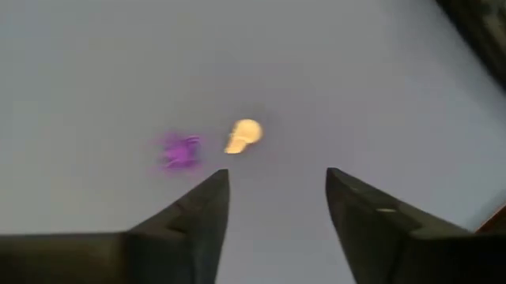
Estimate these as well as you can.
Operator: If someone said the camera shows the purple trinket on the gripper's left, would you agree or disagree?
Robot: agree
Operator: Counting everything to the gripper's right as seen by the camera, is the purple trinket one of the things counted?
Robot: no
